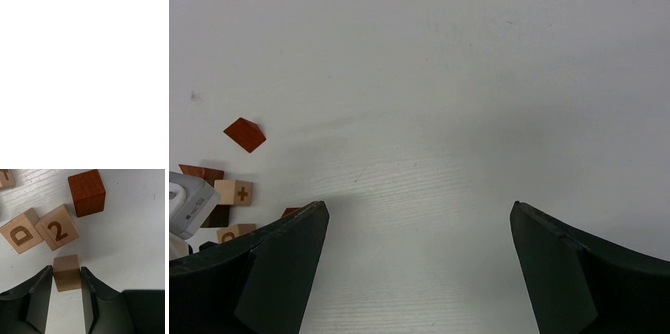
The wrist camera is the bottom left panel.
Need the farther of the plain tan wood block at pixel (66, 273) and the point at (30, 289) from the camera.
the plain tan wood block at pixel (66, 273)
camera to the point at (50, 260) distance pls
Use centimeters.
about 16.5 cm
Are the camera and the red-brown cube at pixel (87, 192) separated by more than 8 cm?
yes
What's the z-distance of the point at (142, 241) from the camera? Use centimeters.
about 16.9 cm
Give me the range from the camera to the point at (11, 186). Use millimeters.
about 124 mm
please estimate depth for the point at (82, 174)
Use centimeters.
about 12.6 cm
